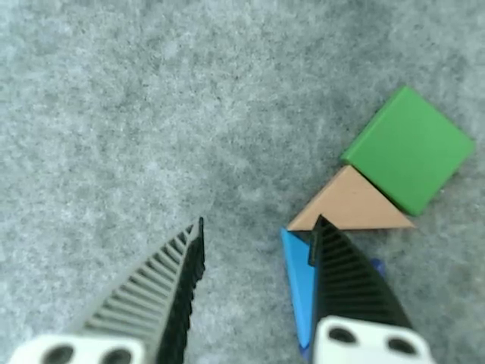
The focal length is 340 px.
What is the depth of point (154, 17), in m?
0.133
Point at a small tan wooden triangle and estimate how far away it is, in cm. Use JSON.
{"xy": [352, 205], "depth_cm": 12.9}
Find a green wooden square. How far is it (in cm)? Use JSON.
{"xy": [409, 148], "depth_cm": 12.7}
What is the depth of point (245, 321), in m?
0.142
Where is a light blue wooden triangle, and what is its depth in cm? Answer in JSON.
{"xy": [297, 288], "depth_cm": 13.3}
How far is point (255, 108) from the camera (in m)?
0.136
